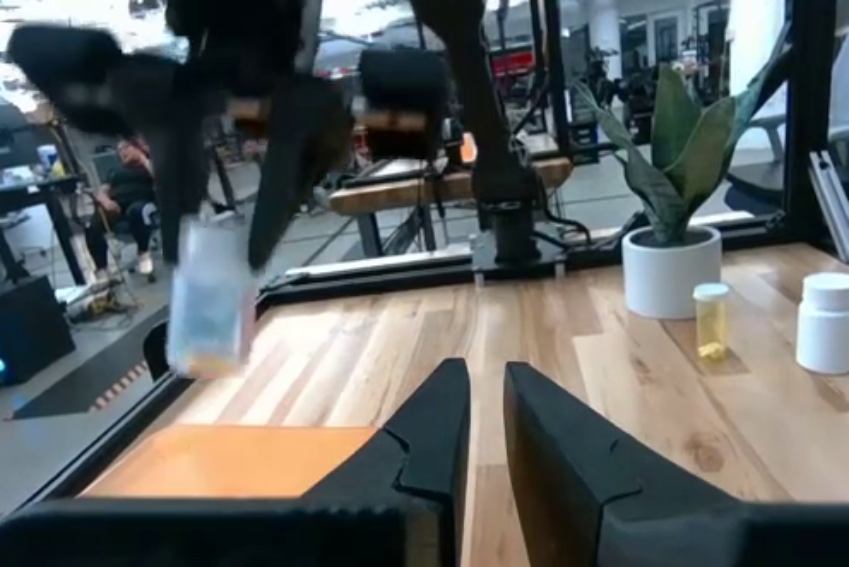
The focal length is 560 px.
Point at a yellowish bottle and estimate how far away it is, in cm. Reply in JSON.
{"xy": [712, 292], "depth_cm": 45.6}
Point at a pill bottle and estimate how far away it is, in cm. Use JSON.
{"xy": [831, 309], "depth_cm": 41.0}
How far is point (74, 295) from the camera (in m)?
3.98
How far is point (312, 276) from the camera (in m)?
0.90
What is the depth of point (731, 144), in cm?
50.2
